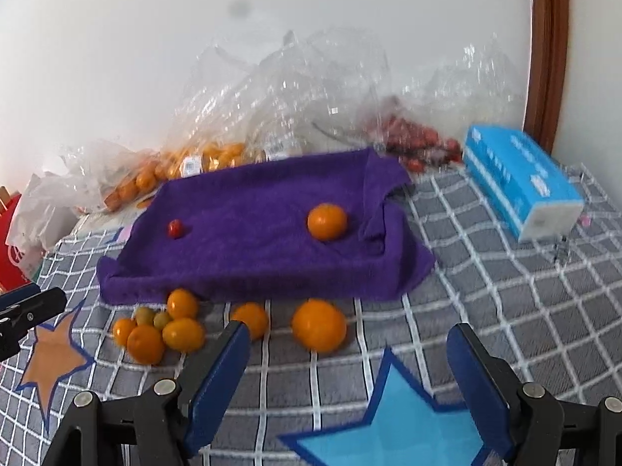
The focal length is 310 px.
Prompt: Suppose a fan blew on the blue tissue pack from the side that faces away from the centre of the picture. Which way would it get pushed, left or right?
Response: left

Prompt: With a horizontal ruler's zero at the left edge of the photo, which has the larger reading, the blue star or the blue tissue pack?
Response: the blue tissue pack

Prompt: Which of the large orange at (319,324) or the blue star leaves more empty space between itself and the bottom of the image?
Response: the large orange

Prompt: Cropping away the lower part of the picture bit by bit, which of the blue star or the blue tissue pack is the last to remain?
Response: the blue tissue pack

